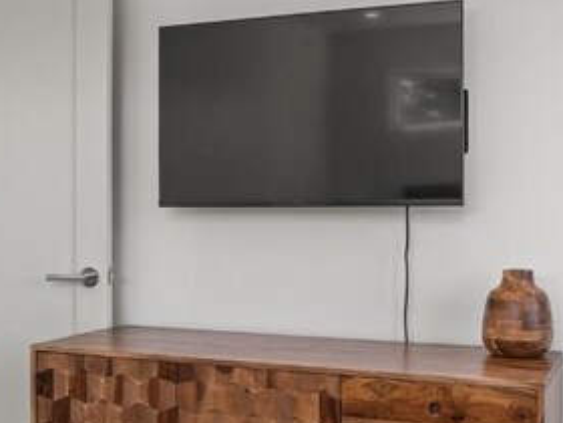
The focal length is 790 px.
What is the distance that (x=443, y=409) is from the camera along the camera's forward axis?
1.83 m

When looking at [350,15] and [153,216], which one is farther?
[153,216]

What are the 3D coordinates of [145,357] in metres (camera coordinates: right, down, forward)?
(-0.36, 0.39, 2.16)

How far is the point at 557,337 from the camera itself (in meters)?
2.16

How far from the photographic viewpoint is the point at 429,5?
2.16 m

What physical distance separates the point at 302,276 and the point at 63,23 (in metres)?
1.16

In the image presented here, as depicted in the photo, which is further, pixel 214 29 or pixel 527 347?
pixel 214 29

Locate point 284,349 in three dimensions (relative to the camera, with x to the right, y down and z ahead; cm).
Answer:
(1, 38, 220)

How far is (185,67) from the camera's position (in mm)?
2532

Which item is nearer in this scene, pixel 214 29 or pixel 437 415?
pixel 437 415

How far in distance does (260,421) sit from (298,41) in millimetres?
1096

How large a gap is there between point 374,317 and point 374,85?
0.69 m

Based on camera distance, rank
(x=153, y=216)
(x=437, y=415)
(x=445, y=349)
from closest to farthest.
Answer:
(x=437, y=415), (x=445, y=349), (x=153, y=216)

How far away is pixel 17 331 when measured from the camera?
2758mm

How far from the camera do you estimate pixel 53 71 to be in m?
2.72

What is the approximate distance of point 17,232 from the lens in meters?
2.76

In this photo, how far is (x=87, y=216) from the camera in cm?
267

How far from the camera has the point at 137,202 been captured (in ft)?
9.01

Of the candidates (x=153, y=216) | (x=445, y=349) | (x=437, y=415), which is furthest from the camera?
(x=153, y=216)

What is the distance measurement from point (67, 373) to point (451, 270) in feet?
3.69

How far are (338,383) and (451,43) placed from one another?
96 cm

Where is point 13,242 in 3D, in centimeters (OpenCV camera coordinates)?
(-90, 11, 276)

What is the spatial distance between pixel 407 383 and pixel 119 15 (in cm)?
165
